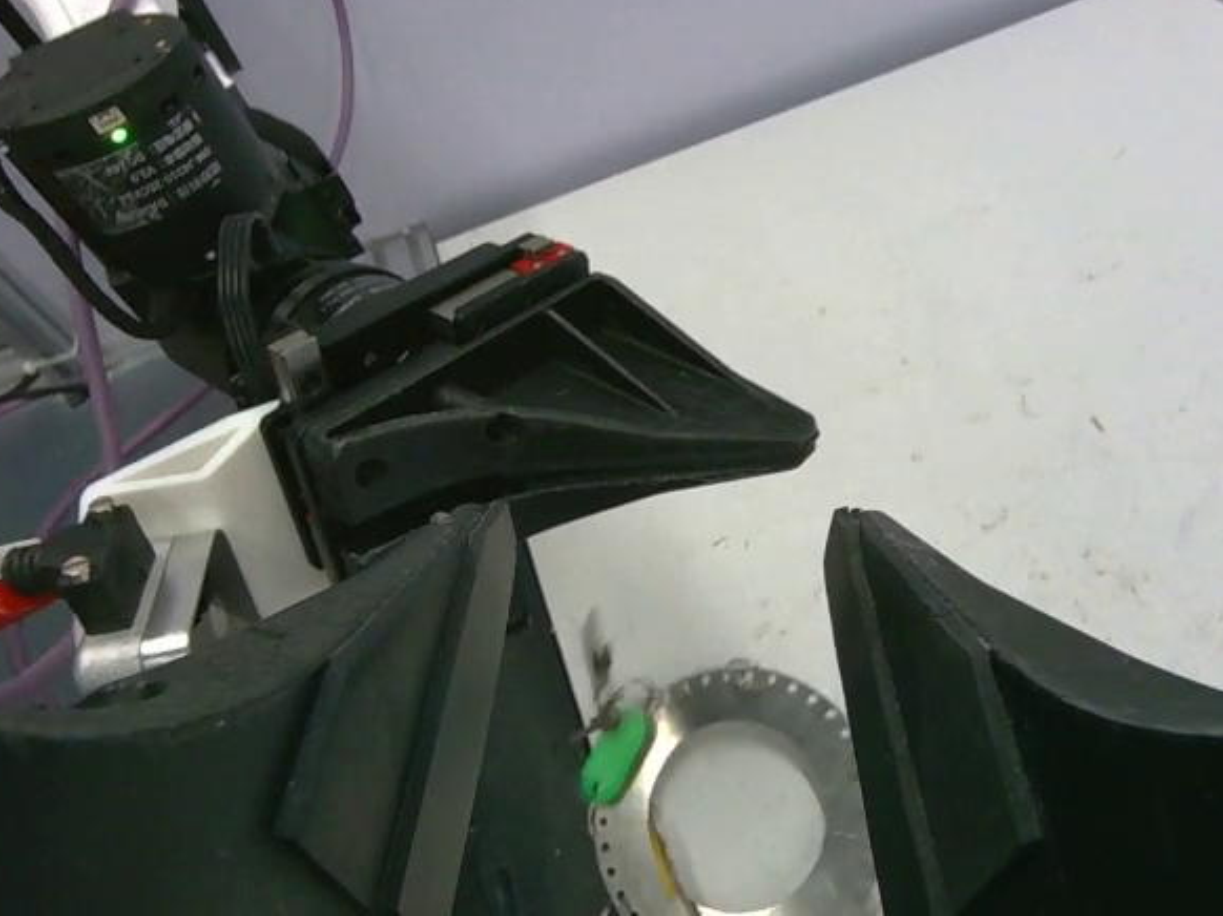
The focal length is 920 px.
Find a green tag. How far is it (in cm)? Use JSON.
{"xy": [614, 759], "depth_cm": 47.1}
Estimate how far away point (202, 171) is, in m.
0.240
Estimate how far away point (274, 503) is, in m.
0.221
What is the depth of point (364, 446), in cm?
20.6
